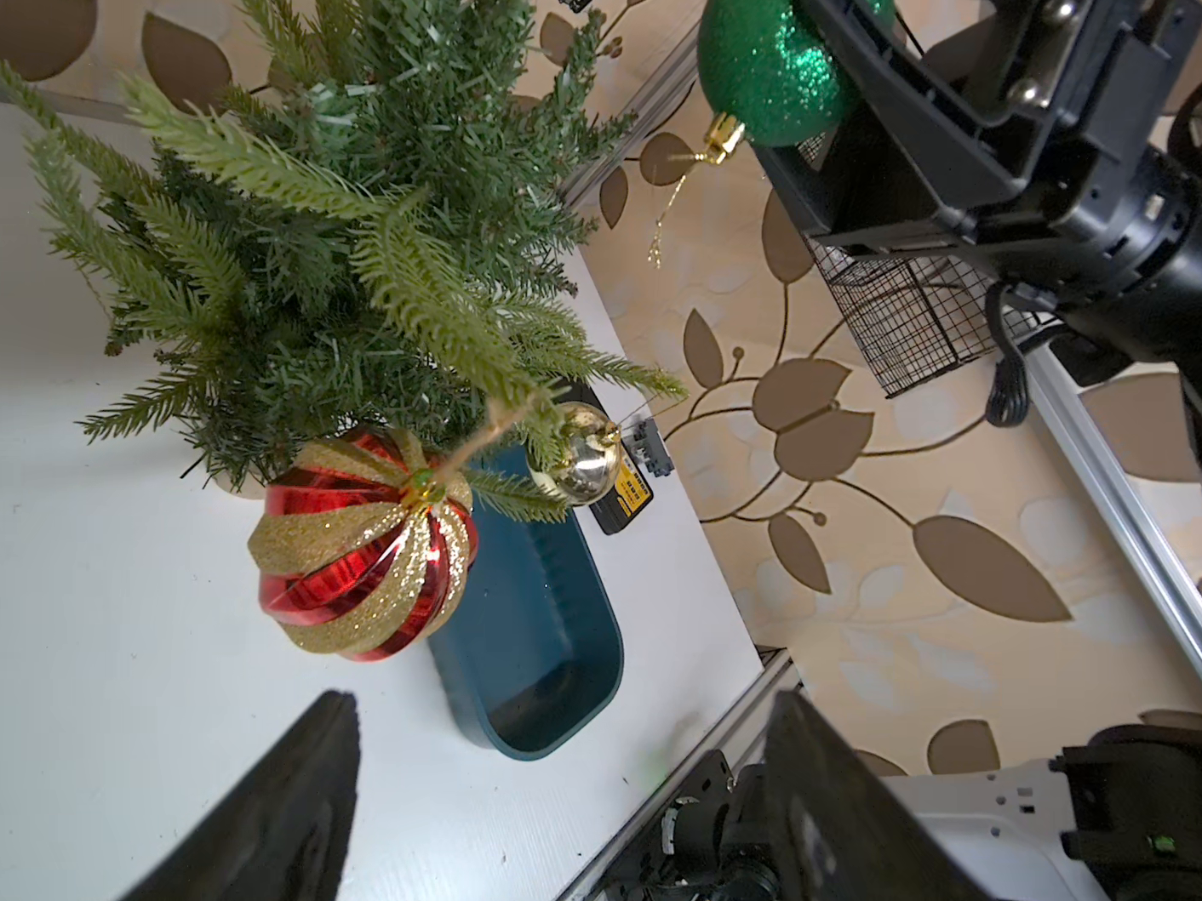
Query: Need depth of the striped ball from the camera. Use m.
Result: I'd estimate 0.172 meters.
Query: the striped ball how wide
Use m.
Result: The striped ball: about 0.068 meters.
